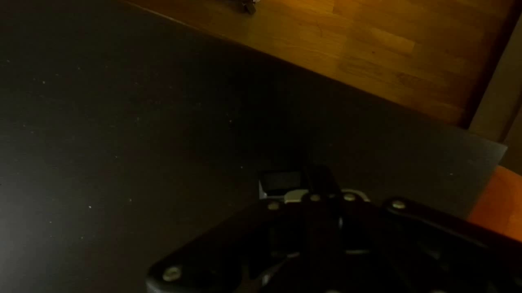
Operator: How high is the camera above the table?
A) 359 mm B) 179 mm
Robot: B) 179 mm
